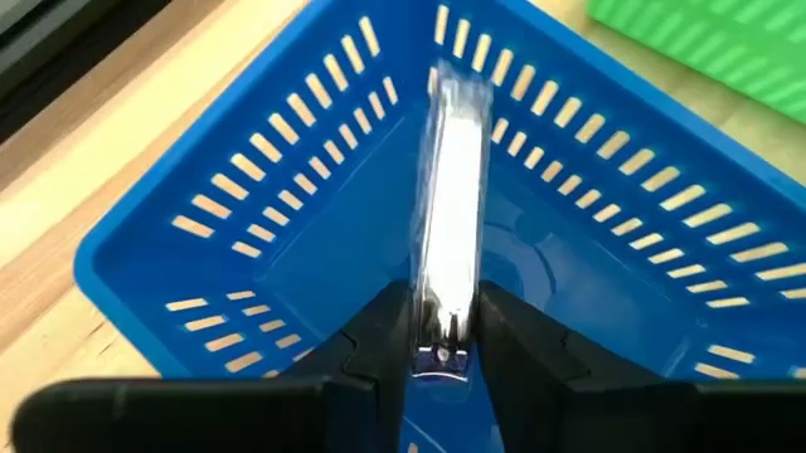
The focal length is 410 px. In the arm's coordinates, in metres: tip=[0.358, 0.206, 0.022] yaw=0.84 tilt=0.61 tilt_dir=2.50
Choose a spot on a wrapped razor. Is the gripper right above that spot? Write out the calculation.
Wrapped razor: pixel (450, 227)
Spot straight below the gripper: (444, 301)
Error right in the picture ≈ 0.002 m
Error up in the picture ≈ 0.015 m
Picture right, in the arm's axes = (cos(yaw), sin(yaw)) = (cos(0.84), sin(0.84)) = (0.667, 0.745)
Picture up, in the arm's axes = (-sin(yaw), cos(yaw)) = (-0.745, 0.667)
Move = error right * picture right + error up * picture up = 0.002 * (0.667, 0.745) + 0.015 * (-0.745, 0.667) = (-0.010, 0.011) m
New position = tip + move = (0.358, 0.206) + (-0.010, 0.011) = (0.348, 0.217) m
Length of the move = sqrt((-0.010)^2 + 0.011^2) = 0.015 m
Lined up (within 0.02 m)? 0.015 < 0.02, so yes
